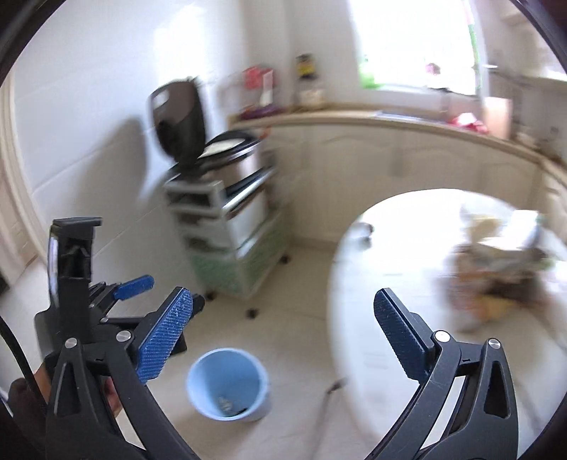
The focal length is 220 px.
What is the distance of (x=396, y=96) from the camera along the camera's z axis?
106.0cm

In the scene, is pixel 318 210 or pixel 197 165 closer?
pixel 197 165

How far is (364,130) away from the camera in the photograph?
82.4cm

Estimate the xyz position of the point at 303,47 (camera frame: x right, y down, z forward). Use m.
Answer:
(0.148, -1.236, 1.099)

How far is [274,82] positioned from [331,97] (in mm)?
384

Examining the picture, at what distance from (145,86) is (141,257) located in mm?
675

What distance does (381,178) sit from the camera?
2.981 feet

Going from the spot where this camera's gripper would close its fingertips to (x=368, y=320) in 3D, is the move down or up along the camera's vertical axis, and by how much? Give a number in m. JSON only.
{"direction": "down", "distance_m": 0.046}

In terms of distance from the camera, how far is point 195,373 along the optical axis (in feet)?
1.75

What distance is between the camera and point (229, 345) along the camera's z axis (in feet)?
2.88

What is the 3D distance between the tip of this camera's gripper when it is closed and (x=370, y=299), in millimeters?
114

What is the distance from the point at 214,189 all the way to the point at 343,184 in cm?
62.2

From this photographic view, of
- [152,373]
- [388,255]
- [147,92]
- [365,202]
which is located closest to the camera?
[152,373]

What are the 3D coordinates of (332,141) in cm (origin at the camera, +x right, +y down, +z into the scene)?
(23.1, -40.2, 91.3)

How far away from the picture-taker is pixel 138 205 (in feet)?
2.26

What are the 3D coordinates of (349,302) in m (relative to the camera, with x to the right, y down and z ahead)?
(0.066, 0.071, 0.198)

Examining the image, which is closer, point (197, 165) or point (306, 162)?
point (197, 165)

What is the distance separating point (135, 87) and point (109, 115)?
0.16 meters

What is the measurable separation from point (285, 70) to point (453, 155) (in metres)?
1.08

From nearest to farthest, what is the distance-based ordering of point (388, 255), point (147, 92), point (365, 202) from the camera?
point (388, 255), point (147, 92), point (365, 202)

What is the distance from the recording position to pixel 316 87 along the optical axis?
1192 mm

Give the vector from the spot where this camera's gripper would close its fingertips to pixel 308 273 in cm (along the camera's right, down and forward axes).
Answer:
(14.7, 20.4, 106.4)

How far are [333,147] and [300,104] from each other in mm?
557

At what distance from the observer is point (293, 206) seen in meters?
1.21

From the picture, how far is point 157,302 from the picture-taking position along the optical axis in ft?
2.64

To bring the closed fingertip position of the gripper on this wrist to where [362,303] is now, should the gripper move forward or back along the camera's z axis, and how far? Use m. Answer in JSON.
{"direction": "forward", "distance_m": 0.066}
